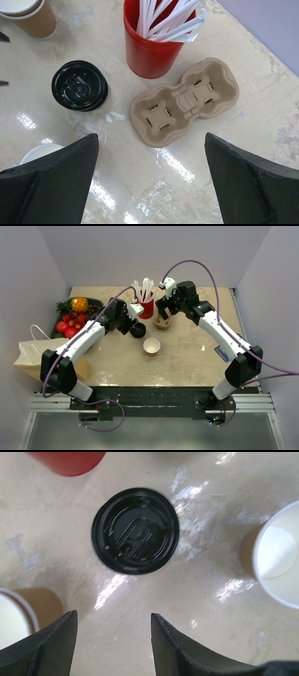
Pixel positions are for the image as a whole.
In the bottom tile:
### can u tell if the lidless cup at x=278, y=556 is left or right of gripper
Right.

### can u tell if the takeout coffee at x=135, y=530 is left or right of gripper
Right.

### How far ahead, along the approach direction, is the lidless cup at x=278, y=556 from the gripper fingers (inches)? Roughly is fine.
4 inches.

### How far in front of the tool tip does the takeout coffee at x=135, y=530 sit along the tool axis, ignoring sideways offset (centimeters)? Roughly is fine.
12 centimeters.

